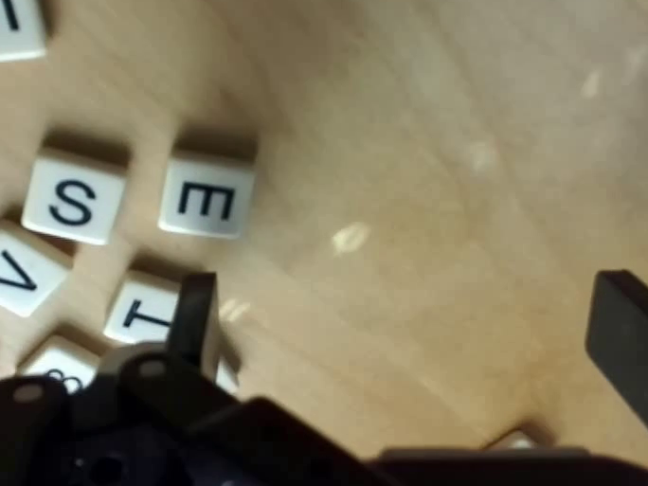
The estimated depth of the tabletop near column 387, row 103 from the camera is 14 centimetres.
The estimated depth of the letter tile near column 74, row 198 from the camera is 14 centimetres.
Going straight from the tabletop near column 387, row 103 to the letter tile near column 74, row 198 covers 7 centimetres.
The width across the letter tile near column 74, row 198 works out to 2 centimetres.
